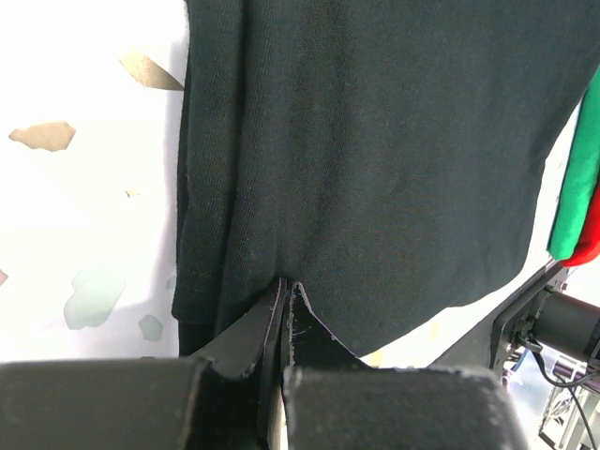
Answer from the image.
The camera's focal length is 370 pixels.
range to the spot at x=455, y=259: 0.256 meters
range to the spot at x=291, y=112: 0.137 meters
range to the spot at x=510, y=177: 0.283 meters
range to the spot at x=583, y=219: 0.389 meters
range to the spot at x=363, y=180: 0.168 meters
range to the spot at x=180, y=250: 0.121 meters
